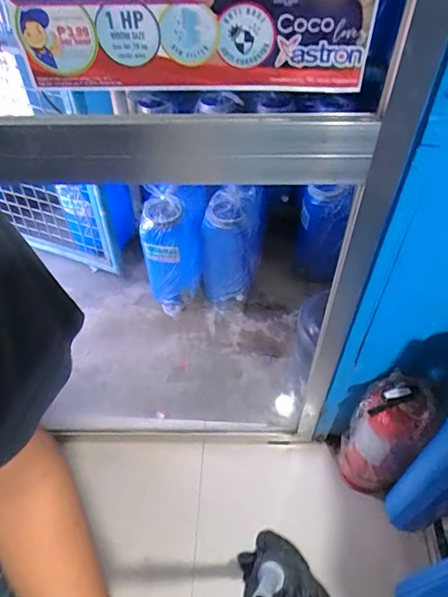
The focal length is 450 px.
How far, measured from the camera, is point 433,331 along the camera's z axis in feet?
3.018

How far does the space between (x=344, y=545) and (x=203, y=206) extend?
1.034m

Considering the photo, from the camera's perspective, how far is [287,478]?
1275 millimetres

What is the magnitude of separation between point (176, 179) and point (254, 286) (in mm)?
1023

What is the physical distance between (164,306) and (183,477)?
1.992 feet

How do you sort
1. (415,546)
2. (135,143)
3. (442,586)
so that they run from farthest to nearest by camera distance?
(415,546) → (442,586) → (135,143)

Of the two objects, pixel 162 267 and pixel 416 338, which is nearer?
pixel 416 338

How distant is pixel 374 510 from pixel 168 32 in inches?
46.65

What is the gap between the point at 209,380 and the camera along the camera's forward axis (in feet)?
4.853

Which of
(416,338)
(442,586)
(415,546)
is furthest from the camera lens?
(415,546)

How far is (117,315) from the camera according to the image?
1.643 m

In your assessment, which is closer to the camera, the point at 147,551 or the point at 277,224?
the point at 147,551

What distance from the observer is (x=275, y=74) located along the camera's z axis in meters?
0.517

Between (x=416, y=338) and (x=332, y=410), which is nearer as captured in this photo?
(x=416, y=338)

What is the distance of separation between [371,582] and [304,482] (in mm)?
273

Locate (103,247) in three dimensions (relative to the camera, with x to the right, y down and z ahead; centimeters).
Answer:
(-43.2, -18.5, 163.4)

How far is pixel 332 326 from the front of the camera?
3.588 feet

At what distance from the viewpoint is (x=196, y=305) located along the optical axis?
166.8cm

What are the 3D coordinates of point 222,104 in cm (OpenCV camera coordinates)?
(-0.2, -23.4, 54.8)

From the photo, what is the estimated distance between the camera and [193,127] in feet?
1.880

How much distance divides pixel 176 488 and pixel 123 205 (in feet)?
3.282

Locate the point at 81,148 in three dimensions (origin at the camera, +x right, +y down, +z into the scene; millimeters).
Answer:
(-185, -196, 592)

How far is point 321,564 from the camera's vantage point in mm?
1155
